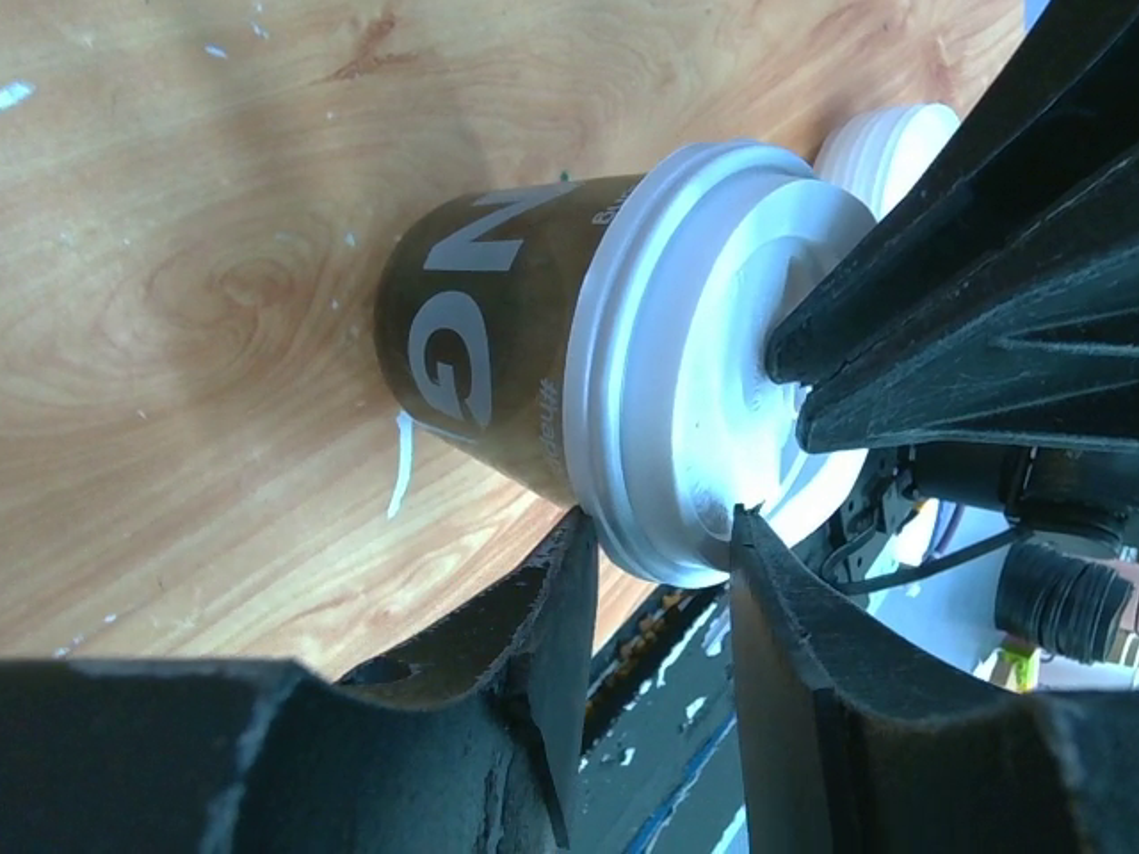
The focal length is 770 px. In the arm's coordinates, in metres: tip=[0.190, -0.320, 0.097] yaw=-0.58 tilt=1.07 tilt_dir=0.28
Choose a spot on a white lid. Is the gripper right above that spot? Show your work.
White lid: pixel (686, 374)
Spot straight below the gripper: (406, 461)
Offset right in the image: about -0.013 m (as if seen from straight overhead; perspective puts the point's pixel right of the landing spot)
Offset up in the image: about 0.031 m
Image right, in the arm's axes = (cos(yaw), sin(yaw)) = (cos(-0.58), sin(-0.58)) = (0.836, -0.548)
Image up, in the arm's axes = (-sin(yaw), cos(yaw)) = (0.548, 0.836)
Move = offset right * image right + offset up * image up = -0.013 * (0.836, -0.548) + 0.031 * (0.548, 0.836) = (0.006, 0.033) m
Goal = tip + move = (0.190, -0.320) + (0.006, 0.033) = (0.196, -0.287) m
Distance to move = sqrt(0.006^2 + 0.033^2) = 0.034 m
Lined up (within 0.02 m)? 0.034 >= 0.02, so no
